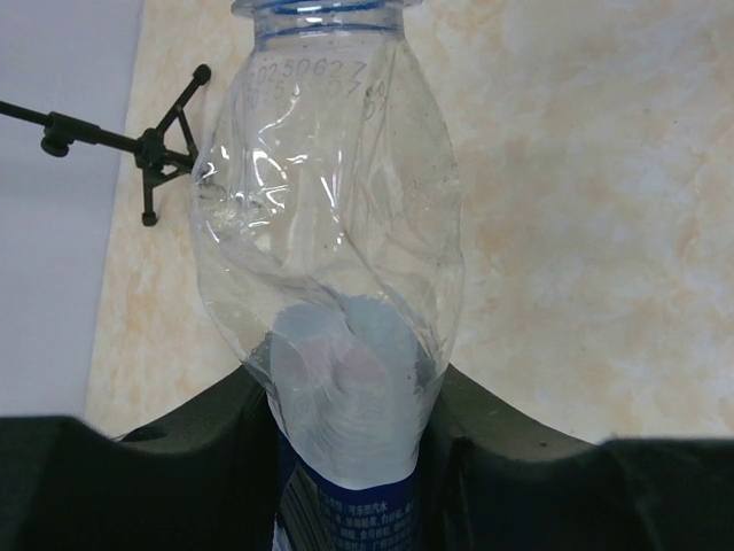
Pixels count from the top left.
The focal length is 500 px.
In this image, the depth of the point at (141, 215) is roughly 563 millimeters.
Between the point at (12, 270) and the point at (512, 63), the lens is nearest to the point at (512, 63).
From the point at (315, 338) to the point at (12, 270) it is 637 millimeters.
The extra depth of the point at (91, 411) over the point at (315, 338) is 556 millimeters.
The point at (255, 243) lies at roughly 81 millimeters from the camera.
